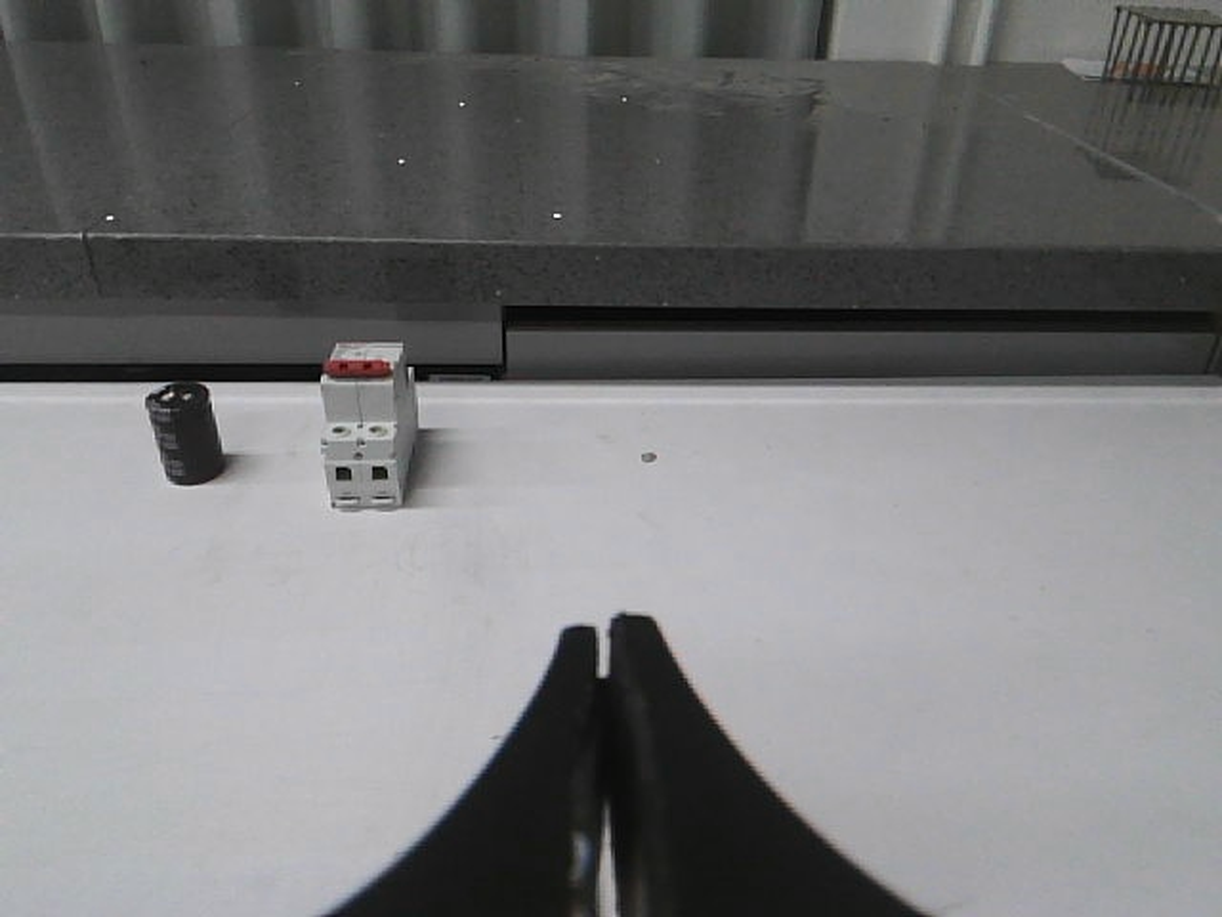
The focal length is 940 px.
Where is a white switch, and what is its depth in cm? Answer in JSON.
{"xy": [367, 426], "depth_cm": 46.5}
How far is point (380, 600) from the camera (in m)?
0.42
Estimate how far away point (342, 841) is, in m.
0.32
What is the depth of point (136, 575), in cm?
43.6
